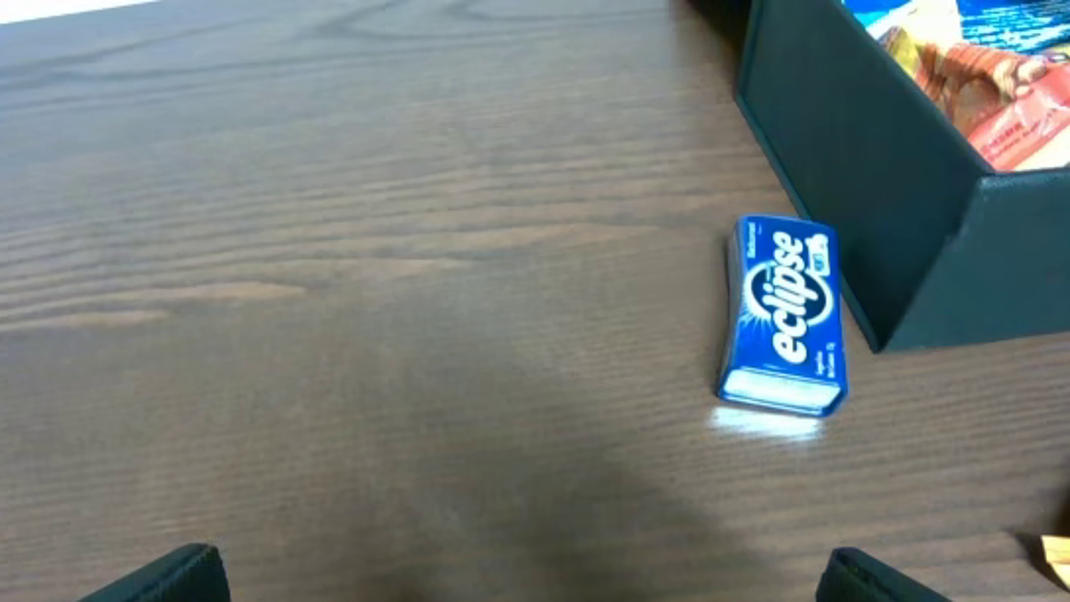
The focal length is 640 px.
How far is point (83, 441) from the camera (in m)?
0.238
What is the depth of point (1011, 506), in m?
0.199
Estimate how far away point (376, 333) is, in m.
0.261
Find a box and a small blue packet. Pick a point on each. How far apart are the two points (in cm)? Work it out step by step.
Box: pixel (990, 254), depth ≈ 19.7 cm
Small blue packet: pixel (783, 372), depth ≈ 21.0 cm
Gap across the image ≈ 7.0 cm
Depth gap = 21.0 - 19.7 = 1.3 cm
Straight-line distance = √(gap across the image² + depth gap²) = √(7.0² + 1.3²) = 7.1 cm
